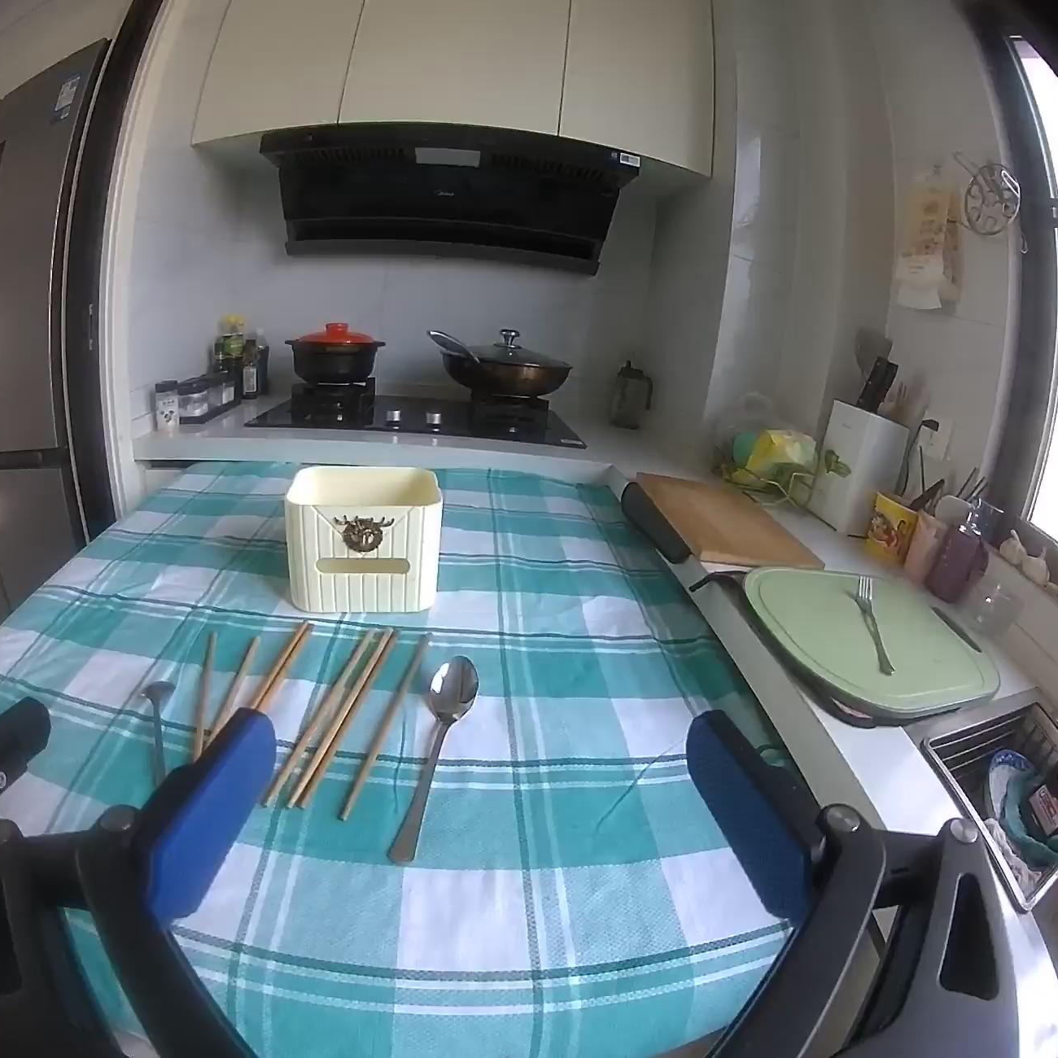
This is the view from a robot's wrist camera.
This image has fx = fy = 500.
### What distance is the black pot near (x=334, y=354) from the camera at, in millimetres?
1052 mm

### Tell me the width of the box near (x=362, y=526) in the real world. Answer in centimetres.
15.5 cm

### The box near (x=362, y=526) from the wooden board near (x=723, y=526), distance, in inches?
19.5 in

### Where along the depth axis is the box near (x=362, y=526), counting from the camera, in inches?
18.8 in

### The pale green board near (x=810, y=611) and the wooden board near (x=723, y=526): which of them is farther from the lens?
the wooden board

